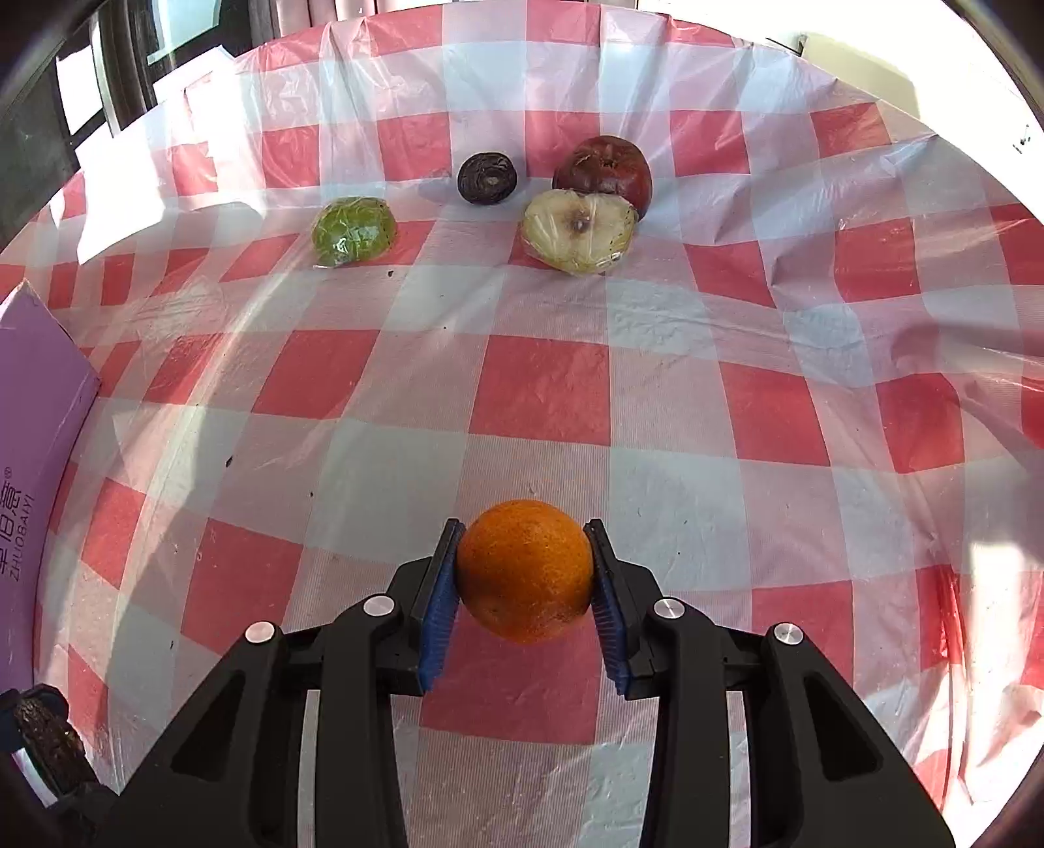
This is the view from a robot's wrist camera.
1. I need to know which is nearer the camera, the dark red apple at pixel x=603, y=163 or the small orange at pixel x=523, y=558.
That would be the small orange.
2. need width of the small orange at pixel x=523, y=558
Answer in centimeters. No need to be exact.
Probably around 3 centimeters.
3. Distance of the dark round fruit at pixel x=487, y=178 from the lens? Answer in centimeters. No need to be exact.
That's 24 centimeters.
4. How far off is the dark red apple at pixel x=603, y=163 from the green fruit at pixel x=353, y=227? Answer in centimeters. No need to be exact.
Roughly 16 centimeters.
